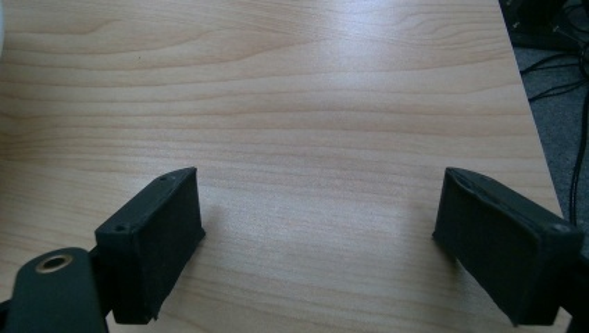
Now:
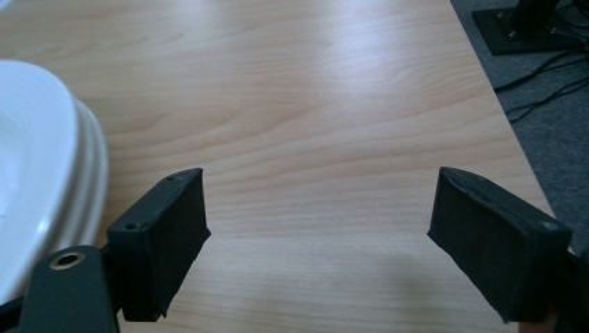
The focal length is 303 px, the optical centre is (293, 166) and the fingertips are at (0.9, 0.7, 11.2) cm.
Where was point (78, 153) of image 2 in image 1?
out of view
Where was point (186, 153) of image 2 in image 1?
[132, 71]
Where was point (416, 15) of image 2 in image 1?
out of view
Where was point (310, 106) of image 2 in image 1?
[296, 39]
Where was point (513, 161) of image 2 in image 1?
[524, 140]
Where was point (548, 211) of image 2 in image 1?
[556, 207]
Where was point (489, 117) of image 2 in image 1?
[505, 86]
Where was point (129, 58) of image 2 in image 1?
out of view
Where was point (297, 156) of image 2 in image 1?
[271, 95]
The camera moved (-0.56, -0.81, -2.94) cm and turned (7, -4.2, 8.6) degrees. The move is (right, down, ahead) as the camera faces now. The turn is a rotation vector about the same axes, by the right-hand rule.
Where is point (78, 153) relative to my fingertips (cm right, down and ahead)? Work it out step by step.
In image 1: out of view, so can't triangulate
Depth ≈ 11.9 cm
Right of the camera ≈ -8.6 cm
Down from the camera ≈ -0.5 cm
Offset = (right, down, depth) - fingertips = (-8.6, -0.5, 11.9) - (0.9, 0.7, 11.2) = (-9.5, -1.2, 0.7) cm
Would the fingertips close on that exact spot? no
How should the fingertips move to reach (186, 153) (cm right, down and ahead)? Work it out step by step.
In image 1: (132, 71)
Lens distortion: small
Without the rotation = (132, 71) rotated by (-7, 4.2, -8.6) degrees = (154, 135)
Shift in x = 154 - 186 = -32 px
Pixels from centre = 154 - 293 = -139 px
Depth = (focal length × move right - pixels from centre × move ahead) / shift = (303 × (-0.56) - (-139) × (-2.94)) / (-32) = (-169.68 - 408.66) / (-32) = -578.34 / (-32) = 18.1 cm
Right of the camera = (x - centre x) × depth / focal length = (186 - 293) × 18.1 / 303 = -6.4 cm
Down from the camera = (y - centre y) × depth / focal length = (153 - 166) × 18.1 / 303 = -0.8 cm
Offset = (right, down, depth) - fingertips = (-6.4, -0.8, 18.1) - (0.9, 0.7, 11.2) = (-7.3, -1.5, 6.9) cm
Would the fingertips close on that exact spot? no
